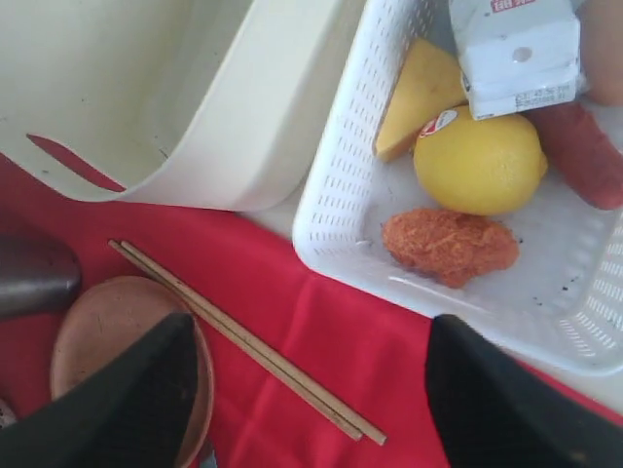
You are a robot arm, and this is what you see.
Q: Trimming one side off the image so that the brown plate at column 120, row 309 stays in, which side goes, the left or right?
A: right
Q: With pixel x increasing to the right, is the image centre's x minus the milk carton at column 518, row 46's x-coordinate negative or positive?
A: negative
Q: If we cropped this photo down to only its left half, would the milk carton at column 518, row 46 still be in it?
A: no
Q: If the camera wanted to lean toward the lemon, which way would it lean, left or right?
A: right
